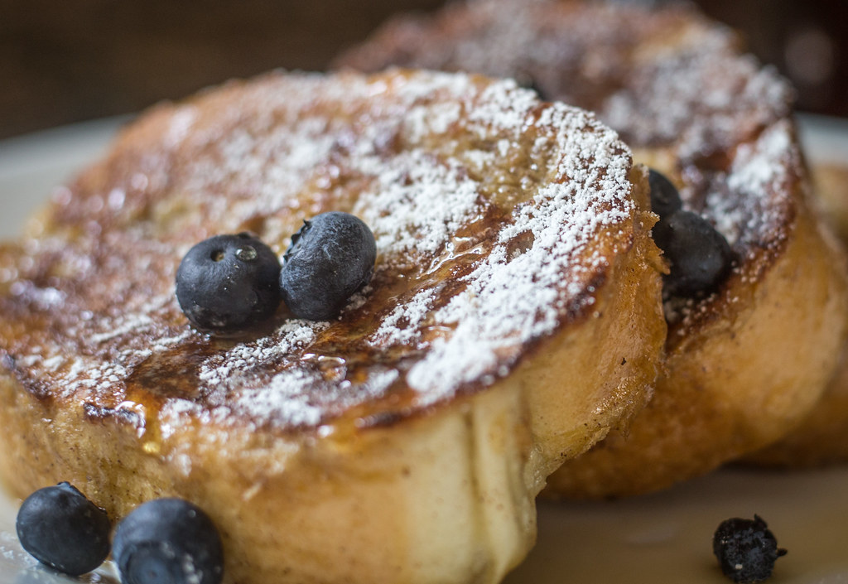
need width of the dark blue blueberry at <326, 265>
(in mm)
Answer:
15 mm or so.
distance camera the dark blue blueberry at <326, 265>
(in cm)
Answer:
The depth is 15.3 cm.
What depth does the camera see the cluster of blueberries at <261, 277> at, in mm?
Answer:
Roughly 158 mm.
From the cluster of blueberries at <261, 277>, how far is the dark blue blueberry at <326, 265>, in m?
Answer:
Around 0.011 m, point to point.
